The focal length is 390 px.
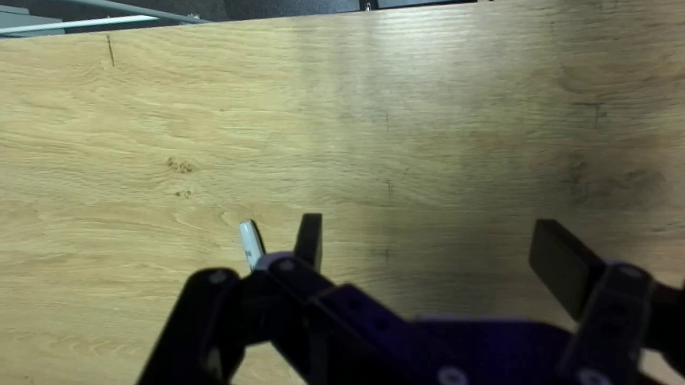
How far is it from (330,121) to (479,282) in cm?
18.7

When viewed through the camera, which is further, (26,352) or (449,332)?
(26,352)

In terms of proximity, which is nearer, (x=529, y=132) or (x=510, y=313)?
(x=529, y=132)

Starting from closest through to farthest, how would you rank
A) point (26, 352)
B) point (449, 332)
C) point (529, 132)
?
point (449, 332)
point (529, 132)
point (26, 352)

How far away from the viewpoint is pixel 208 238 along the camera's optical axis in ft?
1.227

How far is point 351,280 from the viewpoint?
0.359 metres

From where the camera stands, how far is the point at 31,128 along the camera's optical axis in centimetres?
37.2

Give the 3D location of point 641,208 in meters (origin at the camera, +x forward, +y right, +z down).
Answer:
(0.295, 0.222, 0.011)

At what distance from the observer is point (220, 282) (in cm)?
10.5

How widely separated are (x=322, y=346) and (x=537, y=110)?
259mm

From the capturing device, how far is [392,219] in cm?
33.4

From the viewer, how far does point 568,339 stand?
8.7 cm

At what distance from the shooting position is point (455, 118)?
299 millimetres

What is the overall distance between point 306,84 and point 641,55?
0.771 ft

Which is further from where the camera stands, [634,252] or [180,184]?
[180,184]

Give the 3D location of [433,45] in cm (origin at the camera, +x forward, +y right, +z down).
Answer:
(28.6, 6.4, -10.8)

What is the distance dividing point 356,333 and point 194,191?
31.4 centimetres

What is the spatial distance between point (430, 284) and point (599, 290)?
25.2 centimetres

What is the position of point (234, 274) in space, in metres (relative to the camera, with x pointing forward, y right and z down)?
(0.110, -0.031, 0.023)

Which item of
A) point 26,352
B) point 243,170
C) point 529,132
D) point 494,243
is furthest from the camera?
point 26,352

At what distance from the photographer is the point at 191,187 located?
36.0 cm

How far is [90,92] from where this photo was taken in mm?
349

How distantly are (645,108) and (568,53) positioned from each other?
0.066 m
